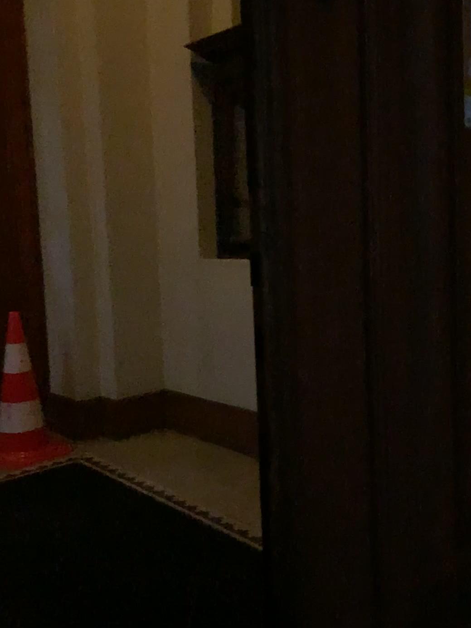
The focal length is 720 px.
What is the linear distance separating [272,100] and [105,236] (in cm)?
313

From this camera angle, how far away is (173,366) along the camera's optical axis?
13.5ft

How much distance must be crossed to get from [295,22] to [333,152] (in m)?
0.17

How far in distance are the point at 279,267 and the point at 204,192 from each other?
117 inches

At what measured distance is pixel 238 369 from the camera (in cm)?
361

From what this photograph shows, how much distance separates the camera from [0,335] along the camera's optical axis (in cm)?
394

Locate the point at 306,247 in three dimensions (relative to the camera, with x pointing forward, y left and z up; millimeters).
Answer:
(903, -89, 84)

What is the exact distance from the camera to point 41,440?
3758 mm

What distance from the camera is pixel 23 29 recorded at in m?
3.91

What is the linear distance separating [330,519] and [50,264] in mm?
3252

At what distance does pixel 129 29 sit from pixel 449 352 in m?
3.25

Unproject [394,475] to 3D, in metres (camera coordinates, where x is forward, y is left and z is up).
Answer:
(1.07, -0.23, -0.23)

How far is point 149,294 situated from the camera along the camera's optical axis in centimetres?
401

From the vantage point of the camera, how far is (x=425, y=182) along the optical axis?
3.49 ft

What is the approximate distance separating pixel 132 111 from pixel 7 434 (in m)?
1.84

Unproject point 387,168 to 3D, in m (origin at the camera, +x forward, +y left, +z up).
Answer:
(1.01, -0.21, 0.20)

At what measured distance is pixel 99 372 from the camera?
399 cm

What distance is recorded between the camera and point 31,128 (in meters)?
3.98
